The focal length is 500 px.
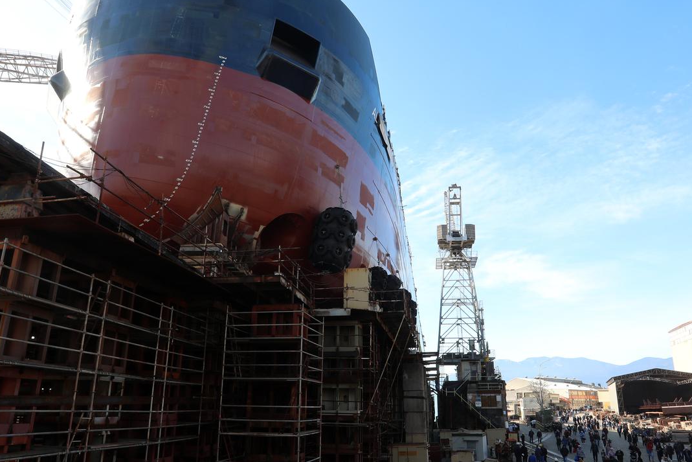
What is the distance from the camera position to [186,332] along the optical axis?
547 inches

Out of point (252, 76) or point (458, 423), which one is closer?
point (252, 76)

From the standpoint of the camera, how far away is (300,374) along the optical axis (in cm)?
1225

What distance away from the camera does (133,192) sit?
15238 millimetres

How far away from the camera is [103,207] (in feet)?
32.7

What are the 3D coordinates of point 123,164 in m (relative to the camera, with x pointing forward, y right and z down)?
(15.56, -6.83, -2.04)

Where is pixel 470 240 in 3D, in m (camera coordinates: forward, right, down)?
(52.56, 13.20, 1.06)

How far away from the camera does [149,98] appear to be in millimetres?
16109

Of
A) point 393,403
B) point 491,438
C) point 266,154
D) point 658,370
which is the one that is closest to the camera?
point 266,154

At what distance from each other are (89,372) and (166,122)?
8.99m

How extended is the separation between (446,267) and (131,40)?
138 ft

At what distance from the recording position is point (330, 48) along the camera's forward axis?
65.9 feet

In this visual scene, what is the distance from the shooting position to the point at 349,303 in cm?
1694

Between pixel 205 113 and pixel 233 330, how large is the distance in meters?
6.95

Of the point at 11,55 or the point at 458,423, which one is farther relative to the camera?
the point at 458,423

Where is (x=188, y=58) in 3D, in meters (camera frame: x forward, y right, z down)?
(16.67, -5.15, -5.61)

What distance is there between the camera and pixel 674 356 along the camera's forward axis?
75.4 m

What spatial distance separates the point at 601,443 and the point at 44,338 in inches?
1535

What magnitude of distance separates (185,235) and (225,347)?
359 cm

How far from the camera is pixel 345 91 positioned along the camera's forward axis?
20847 millimetres

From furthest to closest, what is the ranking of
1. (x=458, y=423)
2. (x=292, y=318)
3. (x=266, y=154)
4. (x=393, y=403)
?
(x=458, y=423) → (x=393, y=403) → (x=266, y=154) → (x=292, y=318)

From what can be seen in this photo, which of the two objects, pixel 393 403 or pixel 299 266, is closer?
pixel 299 266

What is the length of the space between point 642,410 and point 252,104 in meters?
69.2
